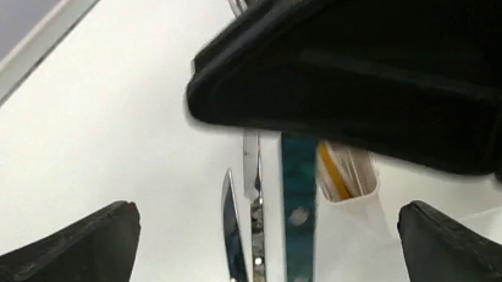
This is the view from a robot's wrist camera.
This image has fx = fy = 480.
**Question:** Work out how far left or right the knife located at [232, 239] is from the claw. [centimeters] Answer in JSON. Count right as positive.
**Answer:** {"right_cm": -4.8}

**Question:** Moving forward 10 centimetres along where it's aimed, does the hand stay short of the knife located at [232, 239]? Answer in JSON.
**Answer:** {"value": true}

